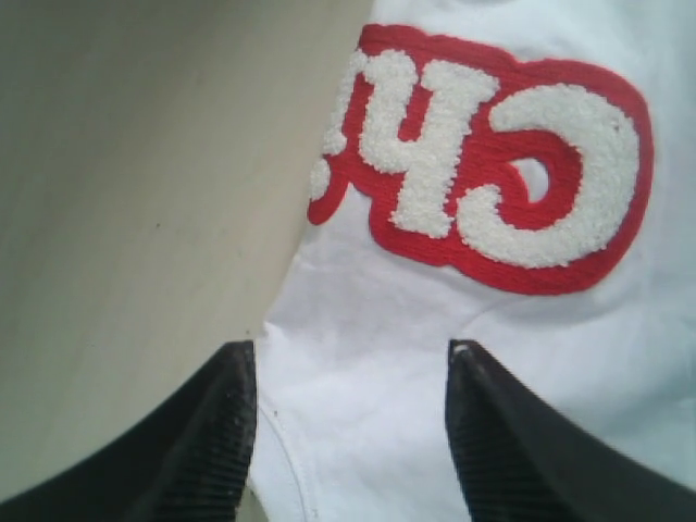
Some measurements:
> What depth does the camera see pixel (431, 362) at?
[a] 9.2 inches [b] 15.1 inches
[a]
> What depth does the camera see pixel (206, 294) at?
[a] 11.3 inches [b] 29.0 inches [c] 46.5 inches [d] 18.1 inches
[a]
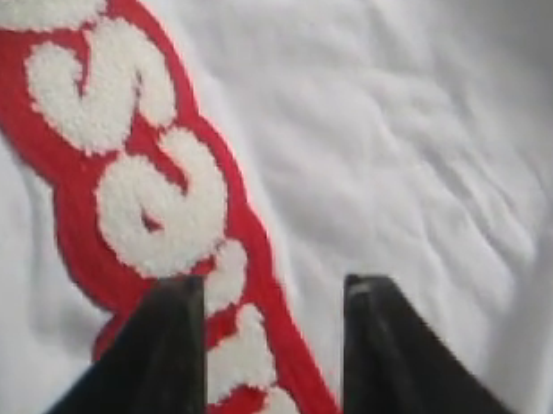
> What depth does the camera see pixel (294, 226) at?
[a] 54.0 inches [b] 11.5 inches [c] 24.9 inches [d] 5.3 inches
[b]
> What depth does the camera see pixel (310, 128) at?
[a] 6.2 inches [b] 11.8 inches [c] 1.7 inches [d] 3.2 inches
[b]
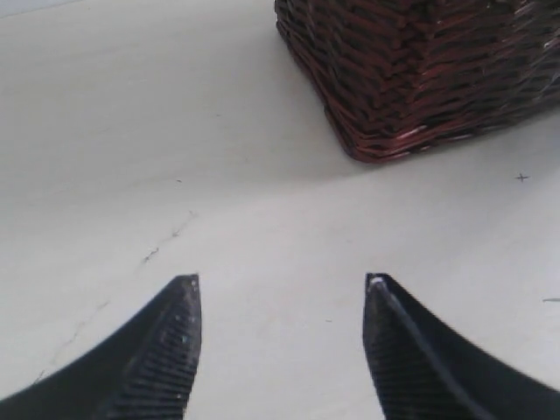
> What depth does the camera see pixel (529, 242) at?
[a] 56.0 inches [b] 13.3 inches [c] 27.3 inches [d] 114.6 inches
[b]
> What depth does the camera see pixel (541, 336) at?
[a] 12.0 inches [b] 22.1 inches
[a]
